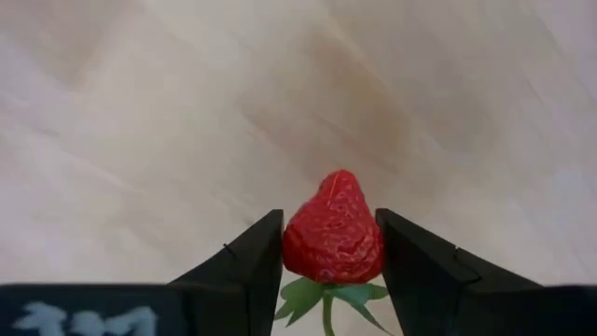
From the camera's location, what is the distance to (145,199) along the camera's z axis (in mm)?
144

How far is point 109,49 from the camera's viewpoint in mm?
118

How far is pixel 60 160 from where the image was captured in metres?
0.140

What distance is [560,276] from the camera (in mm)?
135

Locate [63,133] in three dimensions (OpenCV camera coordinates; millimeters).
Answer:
(-107, -16, 135)

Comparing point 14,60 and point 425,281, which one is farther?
point 14,60

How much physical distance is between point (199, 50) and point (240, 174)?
5.2 centimetres

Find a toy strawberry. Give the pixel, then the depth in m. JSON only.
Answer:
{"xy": [333, 241], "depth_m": 0.082}

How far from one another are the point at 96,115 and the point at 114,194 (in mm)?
39

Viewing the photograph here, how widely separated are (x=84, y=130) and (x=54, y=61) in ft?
0.096

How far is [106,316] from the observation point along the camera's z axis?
35 mm

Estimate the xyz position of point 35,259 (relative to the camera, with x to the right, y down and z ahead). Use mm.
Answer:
(-146, 50, 165)

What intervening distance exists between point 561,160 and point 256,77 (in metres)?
0.123

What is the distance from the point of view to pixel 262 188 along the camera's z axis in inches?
5.32

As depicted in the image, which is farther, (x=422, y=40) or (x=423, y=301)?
(x=422, y=40)

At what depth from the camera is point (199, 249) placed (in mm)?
152

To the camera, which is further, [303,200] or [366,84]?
[303,200]

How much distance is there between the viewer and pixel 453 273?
0.061 m
